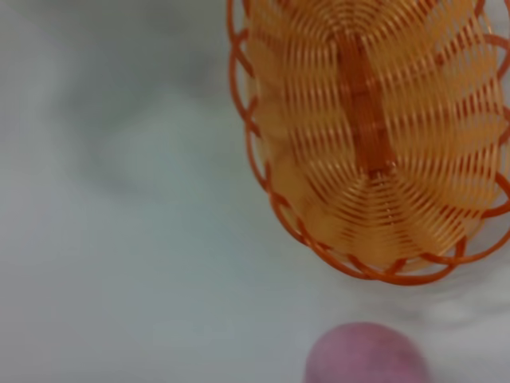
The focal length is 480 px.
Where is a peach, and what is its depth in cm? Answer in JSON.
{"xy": [367, 354], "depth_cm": 20.8}
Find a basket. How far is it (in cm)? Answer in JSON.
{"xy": [374, 136], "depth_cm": 23.1}
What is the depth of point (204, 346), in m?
0.226
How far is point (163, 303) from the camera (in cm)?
23.0
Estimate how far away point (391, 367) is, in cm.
20.4
